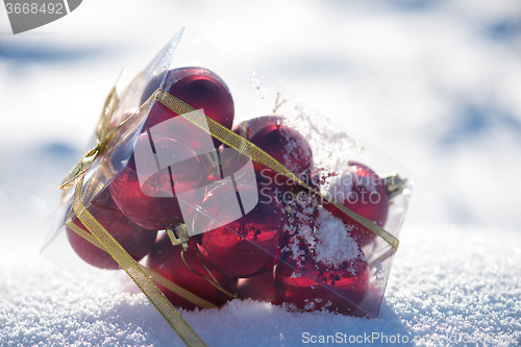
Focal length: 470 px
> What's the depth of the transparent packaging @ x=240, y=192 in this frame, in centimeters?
19.6 cm
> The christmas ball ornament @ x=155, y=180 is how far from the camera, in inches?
7.3 in
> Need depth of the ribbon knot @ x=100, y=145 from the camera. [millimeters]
213 mm
